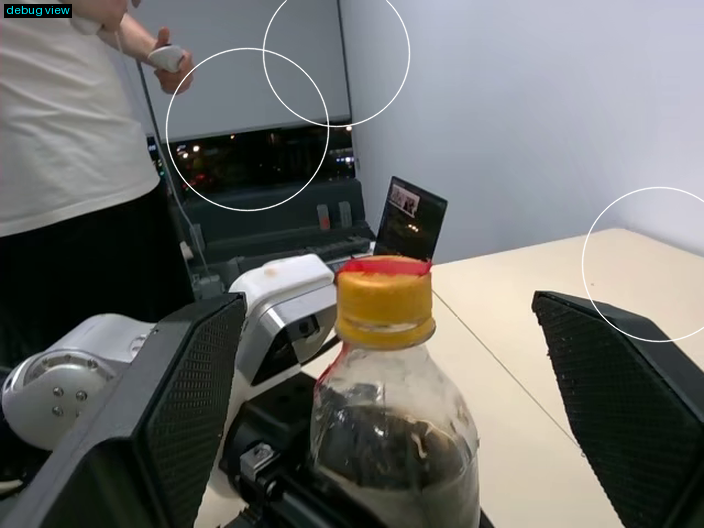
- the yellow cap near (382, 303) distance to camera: 0.105 m
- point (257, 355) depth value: 0.158 m
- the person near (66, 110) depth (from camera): 0.704 m
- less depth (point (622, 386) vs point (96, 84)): Point (622, 386)
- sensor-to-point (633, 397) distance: 0.070 m
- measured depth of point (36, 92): 0.678 m
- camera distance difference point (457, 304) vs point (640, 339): 0.534 m
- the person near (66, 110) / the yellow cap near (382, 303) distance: 0.805 m
